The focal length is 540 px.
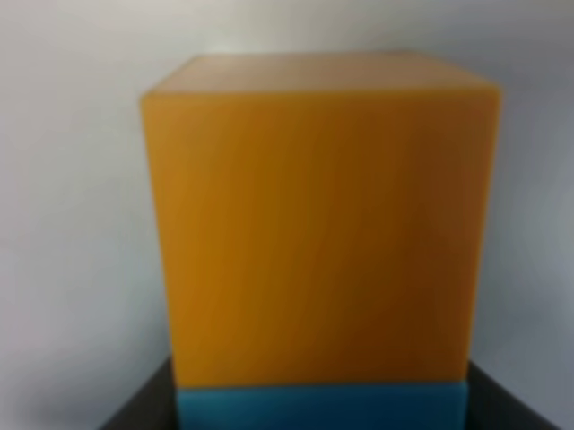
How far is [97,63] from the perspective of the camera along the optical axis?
0.390ft

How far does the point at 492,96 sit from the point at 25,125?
0.098m

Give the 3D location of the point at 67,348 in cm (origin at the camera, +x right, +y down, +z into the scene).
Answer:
(-5.6, 3.4, 14.1)

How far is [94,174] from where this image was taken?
0.125 m

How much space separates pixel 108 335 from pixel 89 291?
0.043 ft

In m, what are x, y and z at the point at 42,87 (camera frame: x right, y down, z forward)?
(-0.053, -0.029, 0.120)

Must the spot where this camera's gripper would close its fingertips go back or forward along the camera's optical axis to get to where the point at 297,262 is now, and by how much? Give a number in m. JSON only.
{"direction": "back", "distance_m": 0.030}

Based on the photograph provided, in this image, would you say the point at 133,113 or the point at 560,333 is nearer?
the point at 133,113

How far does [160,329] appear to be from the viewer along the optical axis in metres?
0.141

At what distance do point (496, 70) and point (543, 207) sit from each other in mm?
36

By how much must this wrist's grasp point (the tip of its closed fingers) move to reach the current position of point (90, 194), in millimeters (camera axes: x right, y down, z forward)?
(-50, -36, 7)

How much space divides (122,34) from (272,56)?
32 mm

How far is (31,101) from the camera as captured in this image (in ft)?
0.395

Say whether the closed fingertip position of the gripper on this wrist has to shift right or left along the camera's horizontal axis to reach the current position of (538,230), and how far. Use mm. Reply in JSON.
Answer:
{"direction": "right", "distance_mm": 59}

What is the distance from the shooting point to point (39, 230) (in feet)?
0.424

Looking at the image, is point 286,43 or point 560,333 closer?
point 286,43

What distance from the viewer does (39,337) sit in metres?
0.139

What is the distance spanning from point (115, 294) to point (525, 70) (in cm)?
11.1

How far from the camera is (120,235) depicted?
0.131 m

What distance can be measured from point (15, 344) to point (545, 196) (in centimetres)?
13.8

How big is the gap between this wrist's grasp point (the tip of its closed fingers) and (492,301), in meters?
0.057

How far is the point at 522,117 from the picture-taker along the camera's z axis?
5.00 inches

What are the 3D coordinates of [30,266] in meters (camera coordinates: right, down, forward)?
(-0.062, 0.012, 0.132)

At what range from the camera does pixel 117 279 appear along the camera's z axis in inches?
5.30

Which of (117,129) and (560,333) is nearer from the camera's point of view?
(117,129)
